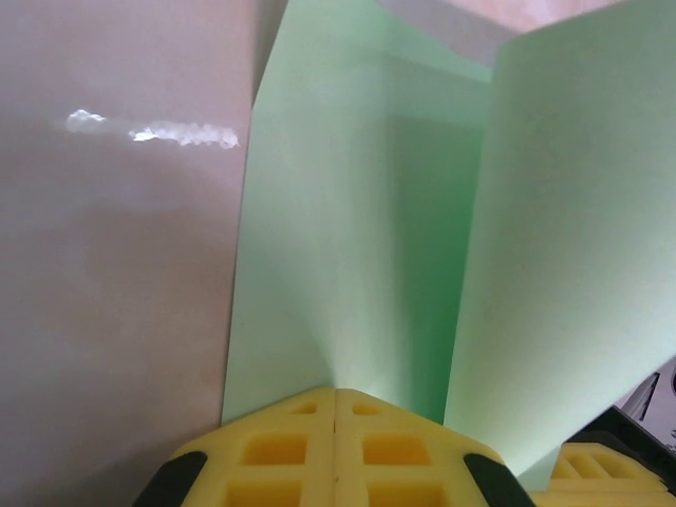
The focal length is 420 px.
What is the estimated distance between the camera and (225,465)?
0.060 metres

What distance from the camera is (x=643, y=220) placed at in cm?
7.0

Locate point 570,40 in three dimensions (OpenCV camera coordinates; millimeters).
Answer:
(38, -35, 66)

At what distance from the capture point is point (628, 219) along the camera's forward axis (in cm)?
7.0

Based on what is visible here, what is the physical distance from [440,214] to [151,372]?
7.4 cm

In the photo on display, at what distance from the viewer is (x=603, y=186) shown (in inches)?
2.73

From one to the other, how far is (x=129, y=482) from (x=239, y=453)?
1.9cm

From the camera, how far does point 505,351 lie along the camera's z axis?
8.4 centimetres

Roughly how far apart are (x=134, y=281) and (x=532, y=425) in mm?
83

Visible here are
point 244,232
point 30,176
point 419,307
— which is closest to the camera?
point 30,176

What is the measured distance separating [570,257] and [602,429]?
0.383ft

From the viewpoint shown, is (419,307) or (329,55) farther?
(419,307)

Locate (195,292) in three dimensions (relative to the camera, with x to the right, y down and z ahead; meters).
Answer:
(-0.021, 0.005, 0.065)

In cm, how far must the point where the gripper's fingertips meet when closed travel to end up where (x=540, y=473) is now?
5.7

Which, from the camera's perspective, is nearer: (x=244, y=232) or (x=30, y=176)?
(x=30, y=176)

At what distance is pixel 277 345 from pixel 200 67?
4.9 centimetres

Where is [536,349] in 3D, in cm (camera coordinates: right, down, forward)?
(4.0, 1.8, 8.1)

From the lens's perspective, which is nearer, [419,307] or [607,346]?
[607,346]

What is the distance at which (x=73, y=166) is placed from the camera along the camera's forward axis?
0.049 metres

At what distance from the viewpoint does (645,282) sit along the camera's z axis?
0.074 metres

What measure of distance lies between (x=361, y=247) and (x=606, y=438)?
11.4 cm

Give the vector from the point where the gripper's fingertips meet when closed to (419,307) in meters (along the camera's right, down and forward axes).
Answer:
(0.022, -0.021, 0.015)

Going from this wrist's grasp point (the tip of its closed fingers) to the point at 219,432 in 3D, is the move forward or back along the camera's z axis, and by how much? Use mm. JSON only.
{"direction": "back", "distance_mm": 24}

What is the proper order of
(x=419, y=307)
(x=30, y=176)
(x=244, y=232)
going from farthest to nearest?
(x=419, y=307)
(x=244, y=232)
(x=30, y=176)

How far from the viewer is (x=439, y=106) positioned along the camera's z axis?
91 mm

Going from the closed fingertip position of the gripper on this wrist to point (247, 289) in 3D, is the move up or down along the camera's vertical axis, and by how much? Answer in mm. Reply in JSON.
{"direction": "up", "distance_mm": 29}

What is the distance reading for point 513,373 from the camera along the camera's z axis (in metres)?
0.085
